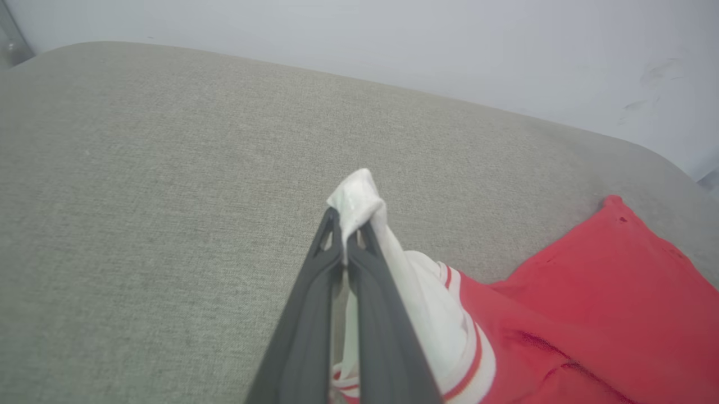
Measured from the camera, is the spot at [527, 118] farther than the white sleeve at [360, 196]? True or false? True.
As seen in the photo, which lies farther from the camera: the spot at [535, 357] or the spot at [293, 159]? The spot at [293, 159].
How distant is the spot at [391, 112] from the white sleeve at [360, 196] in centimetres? Approximately 29.1 centimetres.
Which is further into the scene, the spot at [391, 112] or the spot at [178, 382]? The spot at [391, 112].
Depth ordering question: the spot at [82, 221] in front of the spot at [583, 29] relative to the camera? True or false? True.
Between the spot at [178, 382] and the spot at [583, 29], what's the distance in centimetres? Approximately 82.1 centimetres.
